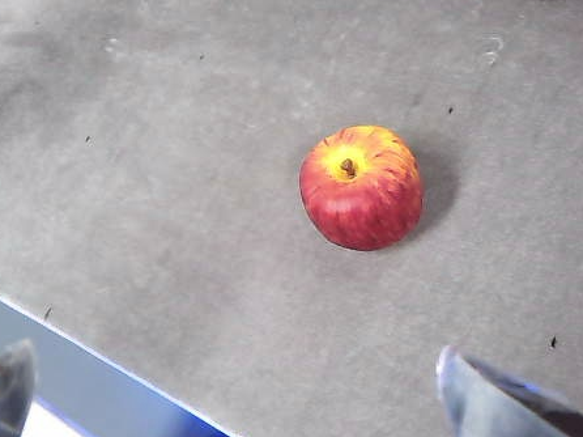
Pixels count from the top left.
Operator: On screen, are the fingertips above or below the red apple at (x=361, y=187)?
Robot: In the 2D image, the fingertips are below the red apple at (x=361, y=187).
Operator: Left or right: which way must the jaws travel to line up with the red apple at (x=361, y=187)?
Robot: The red apple at (x=361, y=187)? right.
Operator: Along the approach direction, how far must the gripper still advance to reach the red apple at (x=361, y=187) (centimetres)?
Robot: 20.6 centimetres more.
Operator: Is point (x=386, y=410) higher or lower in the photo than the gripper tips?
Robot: In the photo, point (x=386, y=410) appears lower than the gripper tips.
